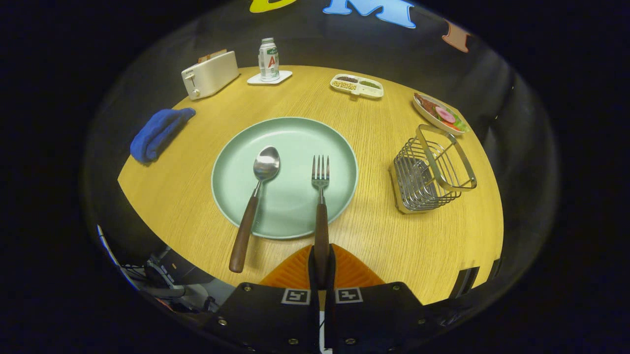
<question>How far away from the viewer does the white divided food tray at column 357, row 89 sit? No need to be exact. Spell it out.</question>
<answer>thirty-five centimetres</answer>
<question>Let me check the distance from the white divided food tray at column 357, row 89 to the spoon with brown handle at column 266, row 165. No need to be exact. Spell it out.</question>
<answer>thirty-four centimetres</answer>
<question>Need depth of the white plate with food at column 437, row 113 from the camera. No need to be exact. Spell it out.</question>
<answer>thirty-three centimetres</answer>
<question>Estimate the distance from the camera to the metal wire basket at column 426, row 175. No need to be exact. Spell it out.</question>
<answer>twenty-two centimetres</answer>
